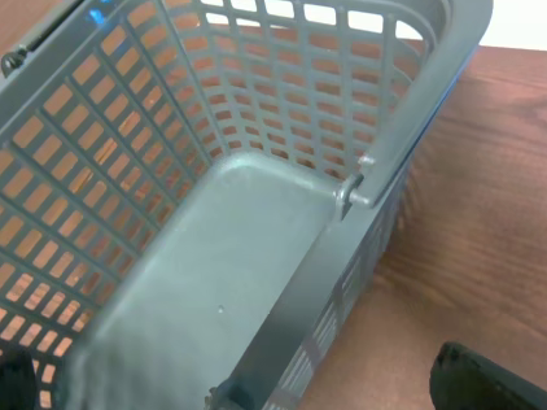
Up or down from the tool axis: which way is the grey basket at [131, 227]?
Down
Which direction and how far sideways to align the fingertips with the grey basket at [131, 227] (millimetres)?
Left 110 mm
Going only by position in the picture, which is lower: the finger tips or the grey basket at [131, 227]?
The finger tips
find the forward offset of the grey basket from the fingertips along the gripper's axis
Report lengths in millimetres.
About 340 mm
